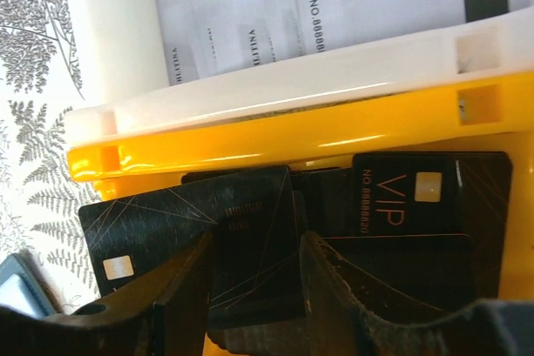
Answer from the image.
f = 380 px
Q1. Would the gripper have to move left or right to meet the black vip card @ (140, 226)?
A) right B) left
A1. B

